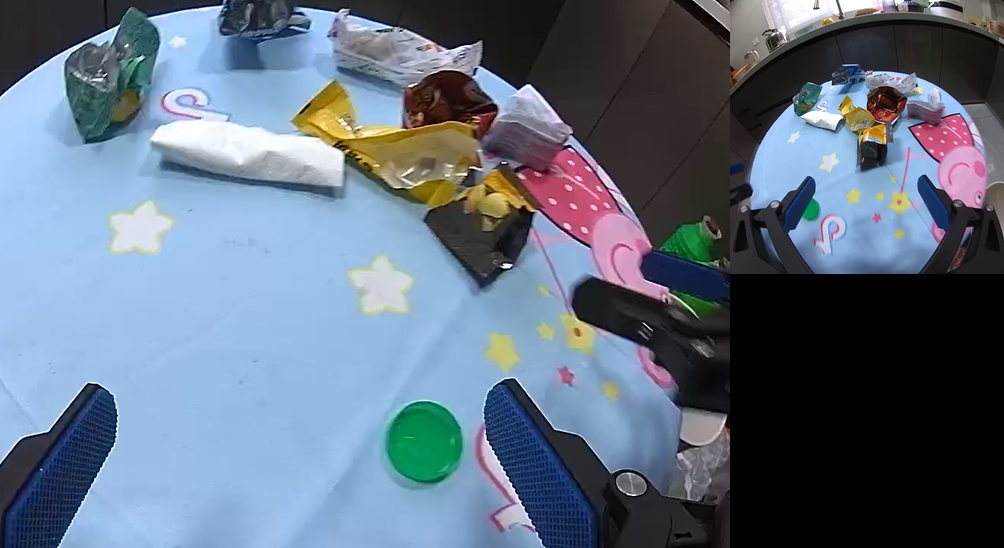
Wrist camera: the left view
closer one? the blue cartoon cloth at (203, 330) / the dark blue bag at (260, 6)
The closer one is the blue cartoon cloth.
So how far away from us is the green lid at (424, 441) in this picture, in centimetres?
That's 19.8 cm.
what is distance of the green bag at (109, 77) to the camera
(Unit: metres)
Close to 0.257 m.
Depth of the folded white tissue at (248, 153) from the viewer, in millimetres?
I'd say 273 mm.
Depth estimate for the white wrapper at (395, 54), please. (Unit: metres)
I'd say 0.358 m.
